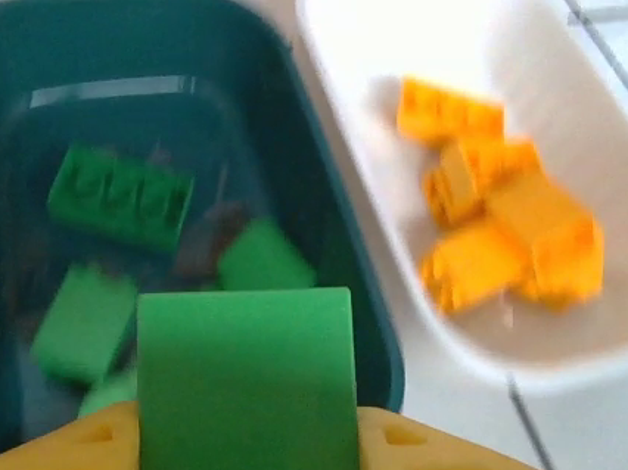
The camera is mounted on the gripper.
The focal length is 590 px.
Prompt: Which way could the green brick at x=83, y=330 slide in the image and risk hitting the green lego at x=246, y=394, right or left?
Response: right

Prompt: Which of the green lego at x=246, y=394 or the green brick at x=83, y=330 could a straight wire from the camera reach only using the longer length?
Response: the green brick

Prompt: Setting something down next to the green lego at x=246, y=394 but not between the green lego at x=246, y=394 and the green brick at x=83, y=330, which side of the green lego at x=246, y=394 should it go, right or left?
Response: right

Prompt: Does the green lego at x=246, y=394 fall short of being as far from the camera as the green brick at x=83, y=330?
Response: yes

Prompt: Is a rightward sweep from the image centre the one that risks meeting the teal tray at x=177, y=80?
Response: no

